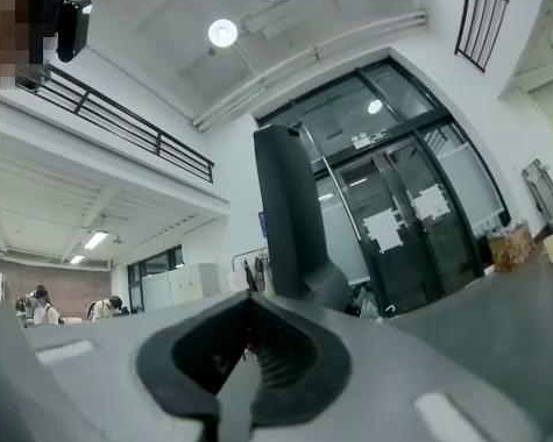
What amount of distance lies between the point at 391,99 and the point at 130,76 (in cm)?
516.7

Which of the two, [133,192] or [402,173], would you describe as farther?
[402,173]

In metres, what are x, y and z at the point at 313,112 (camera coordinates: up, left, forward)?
(2.388, -0.888, 3.479)

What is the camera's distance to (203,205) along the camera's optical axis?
2.646 meters

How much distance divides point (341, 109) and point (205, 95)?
3.058 metres

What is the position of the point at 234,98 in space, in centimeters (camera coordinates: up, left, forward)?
(268.3, 85.0, 321.3)

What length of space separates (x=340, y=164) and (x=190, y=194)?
257.3 cm

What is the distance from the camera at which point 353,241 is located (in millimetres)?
2719

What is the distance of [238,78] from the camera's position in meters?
3.102

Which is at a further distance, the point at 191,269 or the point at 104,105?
the point at 191,269

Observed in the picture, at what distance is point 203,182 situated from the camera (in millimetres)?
2682

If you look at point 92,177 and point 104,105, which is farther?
point 104,105

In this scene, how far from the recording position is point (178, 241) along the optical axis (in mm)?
3947

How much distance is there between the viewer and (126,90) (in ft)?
5.925

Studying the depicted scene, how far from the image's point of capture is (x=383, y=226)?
255.9 cm

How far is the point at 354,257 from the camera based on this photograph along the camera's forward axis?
2675mm

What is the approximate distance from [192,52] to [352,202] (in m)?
3.932
